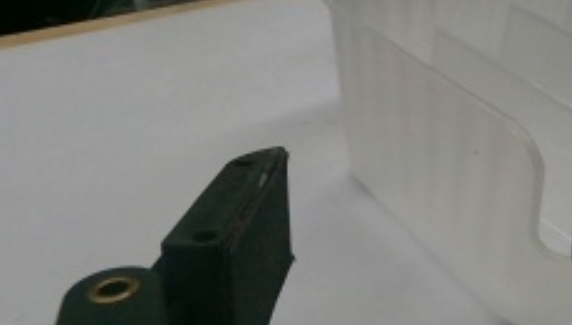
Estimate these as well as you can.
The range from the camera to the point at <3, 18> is 62.3 inches.
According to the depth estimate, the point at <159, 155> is 11.4 inches from the camera.
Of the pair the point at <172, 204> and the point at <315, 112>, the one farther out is the point at <315, 112>.
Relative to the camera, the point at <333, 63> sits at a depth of 14.0 inches.
